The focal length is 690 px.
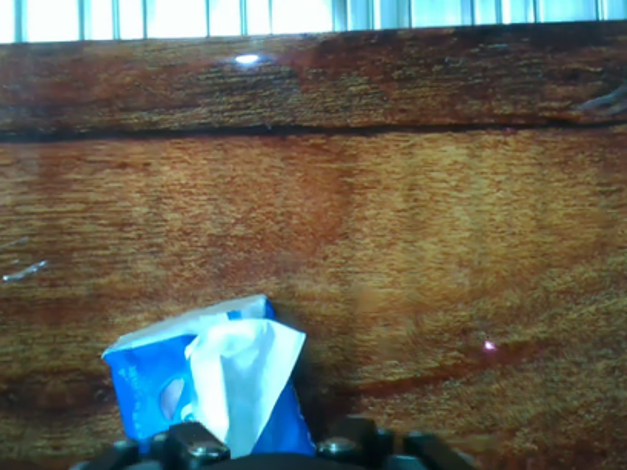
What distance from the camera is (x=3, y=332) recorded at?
0.42 metres

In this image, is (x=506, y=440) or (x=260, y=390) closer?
(x=260, y=390)

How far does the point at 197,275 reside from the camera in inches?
16.73

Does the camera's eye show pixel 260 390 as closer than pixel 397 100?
Yes

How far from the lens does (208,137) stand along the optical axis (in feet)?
1.41

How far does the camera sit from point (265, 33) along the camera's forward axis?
1.422ft

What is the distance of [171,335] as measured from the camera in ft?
1.25

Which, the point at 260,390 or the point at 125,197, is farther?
the point at 125,197

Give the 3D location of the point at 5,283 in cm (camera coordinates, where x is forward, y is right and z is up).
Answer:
(42.0, -18.9, -3.0)

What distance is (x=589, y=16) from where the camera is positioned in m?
0.44

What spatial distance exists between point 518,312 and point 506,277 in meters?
0.02

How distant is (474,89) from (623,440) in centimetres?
23.3

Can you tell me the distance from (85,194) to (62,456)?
161 millimetres

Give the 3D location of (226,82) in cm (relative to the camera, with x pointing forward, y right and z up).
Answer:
(43.1, -5.4, 9.5)

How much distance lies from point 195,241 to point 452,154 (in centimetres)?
16.8

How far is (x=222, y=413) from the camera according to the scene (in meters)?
0.35

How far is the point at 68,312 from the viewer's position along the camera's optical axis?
1.380ft

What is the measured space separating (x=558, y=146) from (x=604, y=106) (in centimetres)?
3.8

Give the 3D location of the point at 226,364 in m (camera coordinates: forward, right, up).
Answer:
(0.364, -0.046, -0.069)

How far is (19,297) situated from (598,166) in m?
0.37

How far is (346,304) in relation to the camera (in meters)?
0.43
